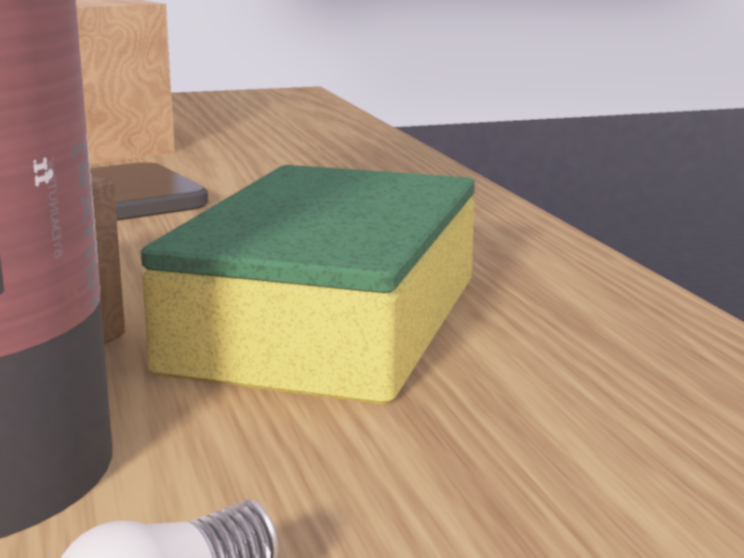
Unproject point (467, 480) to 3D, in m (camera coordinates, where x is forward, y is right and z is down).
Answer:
(0.245, 0.022, 0.047)

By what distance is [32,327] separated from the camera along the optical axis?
0.706 feet

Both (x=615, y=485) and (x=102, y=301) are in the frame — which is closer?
(x=615, y=485)

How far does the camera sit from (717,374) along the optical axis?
30.3 centimetres

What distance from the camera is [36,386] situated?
21.9 cm

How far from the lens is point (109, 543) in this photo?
0.18 metres

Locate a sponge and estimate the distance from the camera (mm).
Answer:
(311, 282), 276 mm

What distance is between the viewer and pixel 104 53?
54.7 centimetres

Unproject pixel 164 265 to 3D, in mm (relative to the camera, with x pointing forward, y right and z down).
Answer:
(287, -56, -4)

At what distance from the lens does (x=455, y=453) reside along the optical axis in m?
0.26

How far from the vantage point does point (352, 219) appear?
0.32 metres

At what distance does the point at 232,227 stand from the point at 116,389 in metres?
0.06

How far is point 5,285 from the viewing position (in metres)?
0.21

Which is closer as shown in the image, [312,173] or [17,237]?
[17,237]

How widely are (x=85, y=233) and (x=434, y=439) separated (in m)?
0.10

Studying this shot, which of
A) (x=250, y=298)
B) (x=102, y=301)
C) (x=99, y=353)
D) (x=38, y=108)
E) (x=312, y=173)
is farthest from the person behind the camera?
(x=312, y=173)

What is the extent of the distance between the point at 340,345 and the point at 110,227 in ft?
0.28

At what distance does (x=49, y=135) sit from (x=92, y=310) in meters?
0.04
